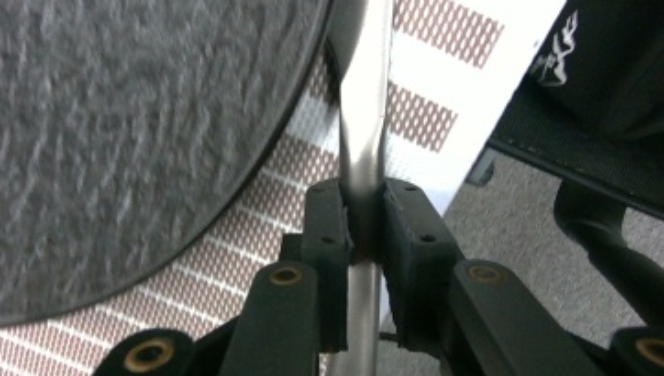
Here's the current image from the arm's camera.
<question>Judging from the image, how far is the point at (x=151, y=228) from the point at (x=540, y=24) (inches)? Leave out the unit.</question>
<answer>4</answer>
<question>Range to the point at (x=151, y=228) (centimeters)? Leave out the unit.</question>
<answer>9</answer>
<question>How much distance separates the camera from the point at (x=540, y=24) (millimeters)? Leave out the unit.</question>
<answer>95</answer>
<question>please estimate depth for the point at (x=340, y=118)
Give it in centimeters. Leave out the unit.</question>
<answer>9</answer>
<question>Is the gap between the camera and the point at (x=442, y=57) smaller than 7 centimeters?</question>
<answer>no</answer>
